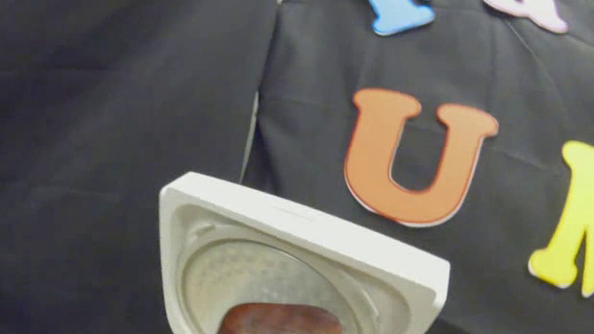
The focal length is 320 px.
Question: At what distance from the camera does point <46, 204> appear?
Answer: Approx. 0.659 m

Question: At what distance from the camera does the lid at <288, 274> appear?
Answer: Approx. 0.219 m

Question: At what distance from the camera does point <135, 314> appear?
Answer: Approx. 0.855 m

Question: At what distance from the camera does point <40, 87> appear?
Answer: Approx. 0.600 m

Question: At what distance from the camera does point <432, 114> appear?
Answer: Approx. 0.634 m

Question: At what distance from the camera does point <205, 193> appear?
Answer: Approx. 0.235 m

